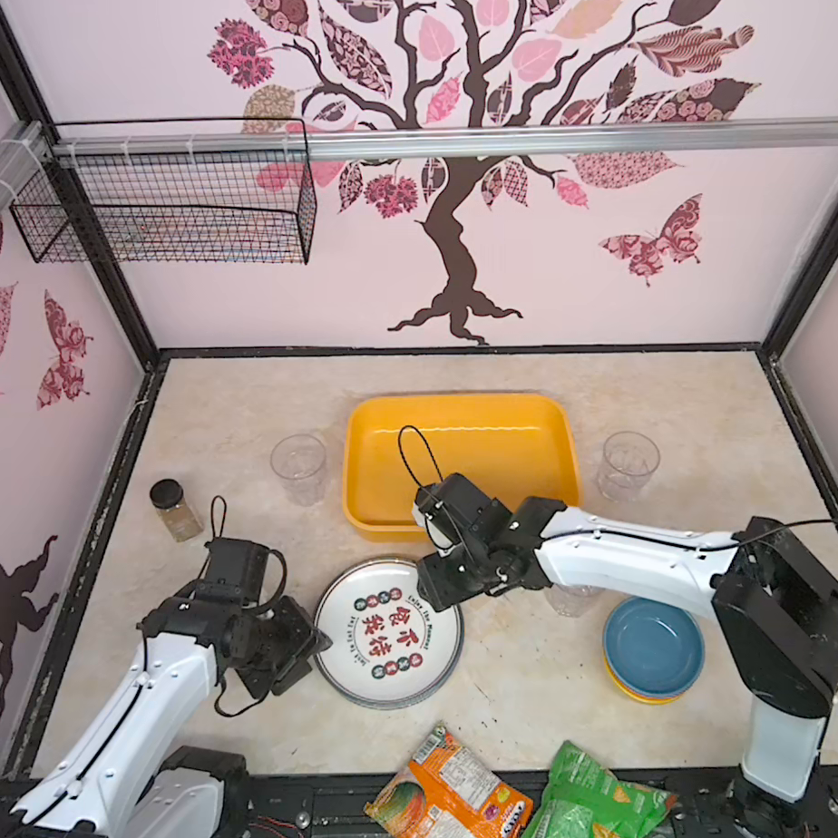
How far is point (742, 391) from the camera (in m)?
1.182
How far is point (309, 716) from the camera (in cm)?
84.0
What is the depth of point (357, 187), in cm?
102.9
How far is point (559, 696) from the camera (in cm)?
85.3
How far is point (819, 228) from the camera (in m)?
1.090
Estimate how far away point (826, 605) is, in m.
0.508
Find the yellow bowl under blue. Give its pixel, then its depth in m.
(643, 699), 0.791 m
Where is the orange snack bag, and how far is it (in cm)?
(455, 815), 73.4 cm
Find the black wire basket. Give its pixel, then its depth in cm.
(258, 209), 81.7 cm
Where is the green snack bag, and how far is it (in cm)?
(587, 813), 71.0 cm
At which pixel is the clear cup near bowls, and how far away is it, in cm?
(571, 601), 89.8 cm
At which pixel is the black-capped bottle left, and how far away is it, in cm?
(180, 521), 94.0 cm
